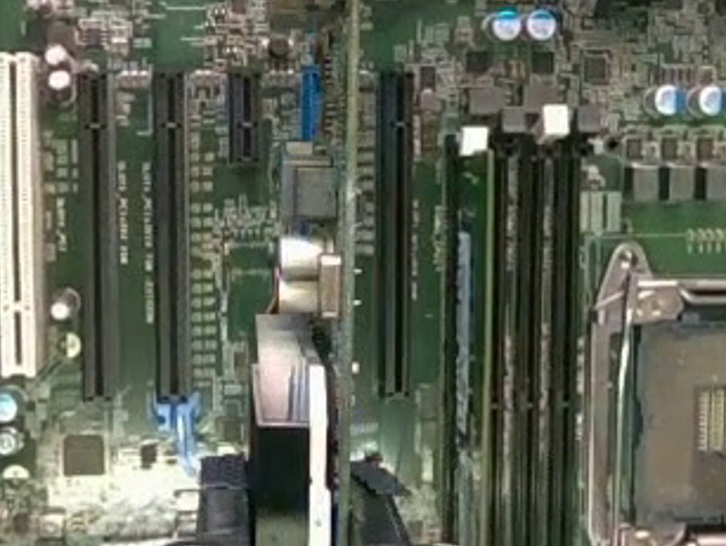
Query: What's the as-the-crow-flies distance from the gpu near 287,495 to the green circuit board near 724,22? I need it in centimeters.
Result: 20.6
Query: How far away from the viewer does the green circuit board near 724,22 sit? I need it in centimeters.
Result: 27.0
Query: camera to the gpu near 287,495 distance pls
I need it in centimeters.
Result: 12.9
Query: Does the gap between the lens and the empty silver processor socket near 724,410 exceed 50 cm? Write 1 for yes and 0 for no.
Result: 0
